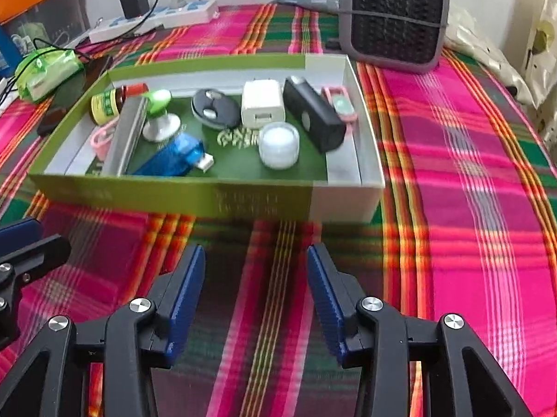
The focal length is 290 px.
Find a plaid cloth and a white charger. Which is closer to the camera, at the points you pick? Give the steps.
Plaid cloth: at (474, 232), depth ~ 13.8 cm
White charger: at (261, 105), depth ~ 20.2 cm
Compare the depths: 13.8 < 20.2
Closer: plaid cloth
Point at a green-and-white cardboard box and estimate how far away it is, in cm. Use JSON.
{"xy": [348, 196], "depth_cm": 13.6}
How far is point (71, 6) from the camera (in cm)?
48.2
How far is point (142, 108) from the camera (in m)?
0.187
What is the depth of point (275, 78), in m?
0.243
